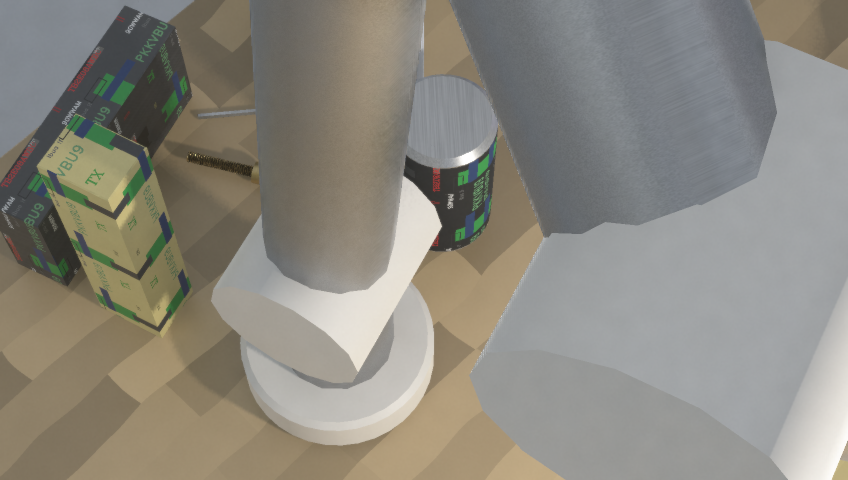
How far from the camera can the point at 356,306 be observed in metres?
0.81

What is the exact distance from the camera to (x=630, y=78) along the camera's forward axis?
359 millimetres

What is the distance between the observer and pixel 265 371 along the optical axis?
93.6 centimetres

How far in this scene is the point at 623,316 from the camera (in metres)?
0.35

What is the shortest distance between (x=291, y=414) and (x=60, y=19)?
1.32 m

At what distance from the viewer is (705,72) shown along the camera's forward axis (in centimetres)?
36.2

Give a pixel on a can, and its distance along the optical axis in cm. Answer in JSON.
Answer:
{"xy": [453, 156], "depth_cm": 90.4}

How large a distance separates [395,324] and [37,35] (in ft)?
4.27

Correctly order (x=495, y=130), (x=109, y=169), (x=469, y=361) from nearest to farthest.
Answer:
(x=109, y=169) → (x=495, y=130) → (x=469, y=361)

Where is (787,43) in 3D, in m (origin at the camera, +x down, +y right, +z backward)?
(-0.140, 0.260, -1.087)

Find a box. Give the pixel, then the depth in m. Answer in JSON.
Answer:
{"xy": [117, 223], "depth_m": 0.838}

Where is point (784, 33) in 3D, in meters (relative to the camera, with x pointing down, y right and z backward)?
(-0.148, 0.258, -1.090)

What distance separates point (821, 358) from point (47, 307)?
2.366ft

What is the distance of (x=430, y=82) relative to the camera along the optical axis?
0.93 meters

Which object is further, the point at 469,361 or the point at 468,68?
the point at 468,68

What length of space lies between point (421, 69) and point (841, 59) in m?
0.32

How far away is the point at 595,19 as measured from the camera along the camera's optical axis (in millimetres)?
358

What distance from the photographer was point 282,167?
686 mm

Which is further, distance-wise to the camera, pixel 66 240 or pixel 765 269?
pixel 66 240
